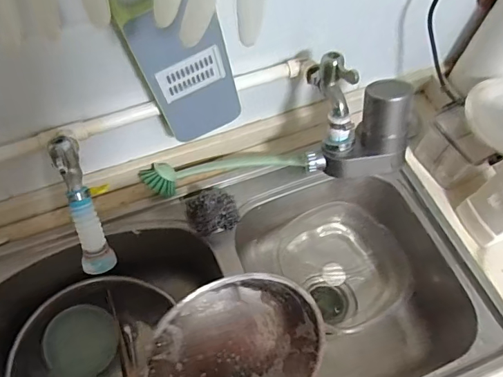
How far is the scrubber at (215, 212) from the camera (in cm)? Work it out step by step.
Edge pixels: (186, 220), (236, 203)
Actual size across the line of sight ≈ 8.2 cm
Size in pixels = √((236 − 186)² + (220 − 203)²) = 53 px
Focal length ≈ 440 px
Distance = focal length × actual size ÷ size in pixels = 440 × 8.2 ÷ 53 = 68.1 cm
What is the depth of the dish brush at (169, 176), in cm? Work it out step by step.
Edge pixels: (141, 181), (307, 166)
Actual size across the line of sight ≈ 27.4 cm
Size in pixels = √((307 − 141)² + (181 − 166)²) = 167 px
Distance = focal length × actual size ÷ size in pixels = 440 × 27.4 ÷ 167 = 72.2 cm
